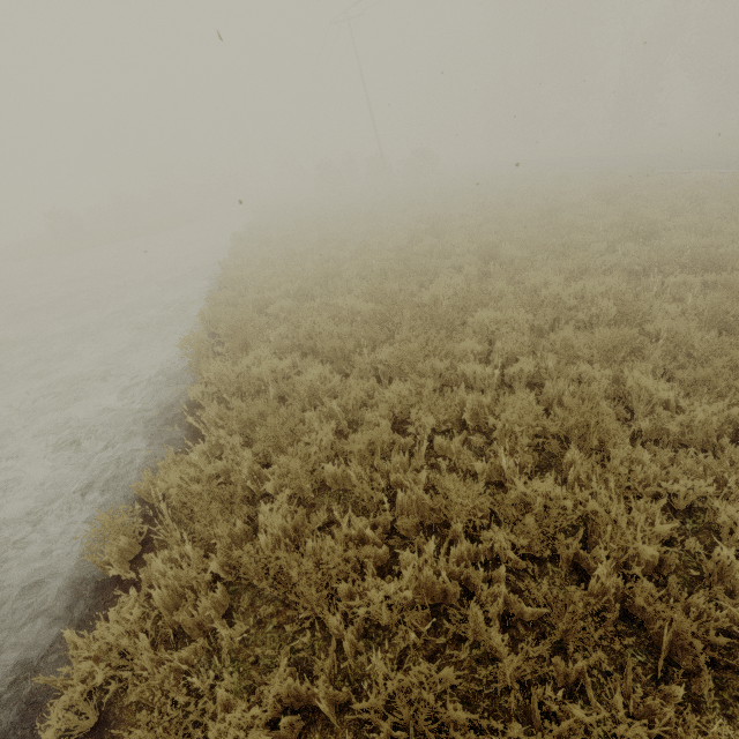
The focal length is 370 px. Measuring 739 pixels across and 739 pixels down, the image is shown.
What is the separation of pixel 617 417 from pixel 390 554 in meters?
3.06

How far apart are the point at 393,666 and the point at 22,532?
15.1 ft

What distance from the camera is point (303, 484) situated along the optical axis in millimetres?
3898

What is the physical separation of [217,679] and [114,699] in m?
0.75

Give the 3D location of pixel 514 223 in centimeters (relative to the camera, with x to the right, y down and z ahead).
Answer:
(471, -474, 1200)

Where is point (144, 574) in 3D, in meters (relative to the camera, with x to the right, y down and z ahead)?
(-2.08, 1.90, 3.42)

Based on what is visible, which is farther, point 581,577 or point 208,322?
point 208,322

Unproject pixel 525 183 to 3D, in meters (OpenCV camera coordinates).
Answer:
(8.17, -9.74, 19.30)

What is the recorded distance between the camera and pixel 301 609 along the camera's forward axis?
2893 mm

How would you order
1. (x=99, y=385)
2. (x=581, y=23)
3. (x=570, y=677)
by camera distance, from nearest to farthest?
(x=570, y=677) → (x=99, y=385) → (x=581, y=23)

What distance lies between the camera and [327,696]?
235 centimetres

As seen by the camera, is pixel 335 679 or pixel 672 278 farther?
pixel 672 278

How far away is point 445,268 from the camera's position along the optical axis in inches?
364

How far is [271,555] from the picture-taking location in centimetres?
311

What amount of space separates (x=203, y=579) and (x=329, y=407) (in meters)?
2.39

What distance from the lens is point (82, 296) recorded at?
1451cm

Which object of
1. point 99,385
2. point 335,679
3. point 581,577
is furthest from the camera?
point 99,385

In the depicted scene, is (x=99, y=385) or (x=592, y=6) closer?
(x=99, y=385)

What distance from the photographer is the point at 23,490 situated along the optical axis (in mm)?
5004

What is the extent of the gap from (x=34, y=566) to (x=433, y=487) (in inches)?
169

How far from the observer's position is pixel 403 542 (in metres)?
3.38
